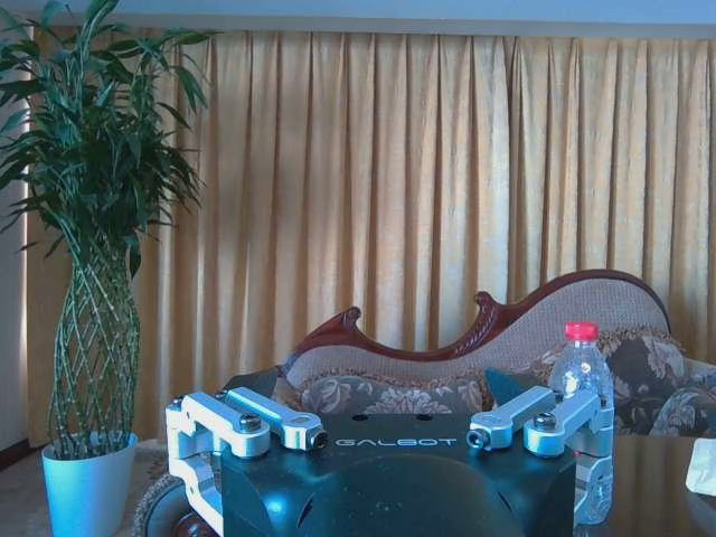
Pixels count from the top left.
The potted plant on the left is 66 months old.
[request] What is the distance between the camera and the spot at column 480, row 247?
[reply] About 2.39 m.
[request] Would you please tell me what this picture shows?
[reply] It shows a robot gripper in front of an ornate sofa and beige curtains, with a tall potted plant on the left and a plastic bottle on the right.
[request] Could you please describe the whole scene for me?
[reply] A black and silver robot gripper labelled GALBOT reaches into a room with a carved wooden sofa covered in patterned cushions. A tall green plant with a woven, lattice-like stem stands in a white pot on the left, and a clear plastic bottle stands on a dark table on the right. Long golden-beige curtains cover the wall behind.
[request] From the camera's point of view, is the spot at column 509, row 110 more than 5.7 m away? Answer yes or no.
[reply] No.
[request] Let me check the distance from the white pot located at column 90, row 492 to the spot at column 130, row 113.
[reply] About 1.48 m.
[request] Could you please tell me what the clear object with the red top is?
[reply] It is a plastic bottle.
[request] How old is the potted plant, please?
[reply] 66 months old.
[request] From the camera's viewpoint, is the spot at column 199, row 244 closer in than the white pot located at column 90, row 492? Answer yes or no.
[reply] No.
